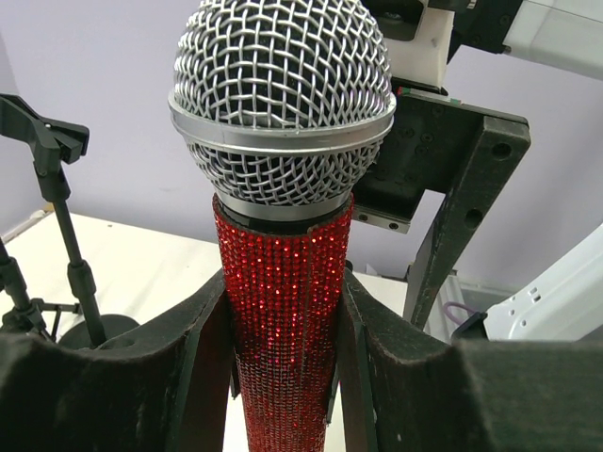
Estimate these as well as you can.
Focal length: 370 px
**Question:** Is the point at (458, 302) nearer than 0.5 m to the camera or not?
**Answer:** no

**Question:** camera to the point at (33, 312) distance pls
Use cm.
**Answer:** It's roughly 40.7 cm from the lens.

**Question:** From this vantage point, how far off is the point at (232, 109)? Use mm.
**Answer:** Close to 69 mm.

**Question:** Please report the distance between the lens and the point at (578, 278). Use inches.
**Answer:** Around 12.6 in.

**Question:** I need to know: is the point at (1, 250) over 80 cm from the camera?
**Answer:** no

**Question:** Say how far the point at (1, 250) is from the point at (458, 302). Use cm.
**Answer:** Estimated: 64.5 cm.

